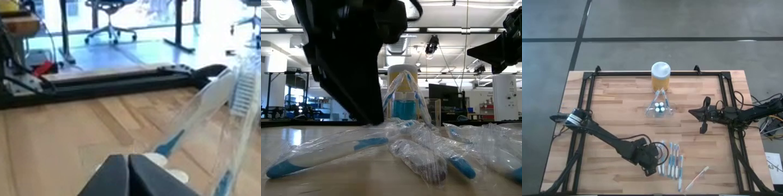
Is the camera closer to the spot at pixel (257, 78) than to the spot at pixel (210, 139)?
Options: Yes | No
Yes
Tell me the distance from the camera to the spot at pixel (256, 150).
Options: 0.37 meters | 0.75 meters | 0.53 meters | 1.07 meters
0.53 meters
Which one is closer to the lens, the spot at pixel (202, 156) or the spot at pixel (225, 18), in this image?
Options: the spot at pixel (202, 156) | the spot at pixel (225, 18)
the spot at pixel (202, 156)
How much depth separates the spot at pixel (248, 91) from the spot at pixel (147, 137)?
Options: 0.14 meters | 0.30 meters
0.30 meters
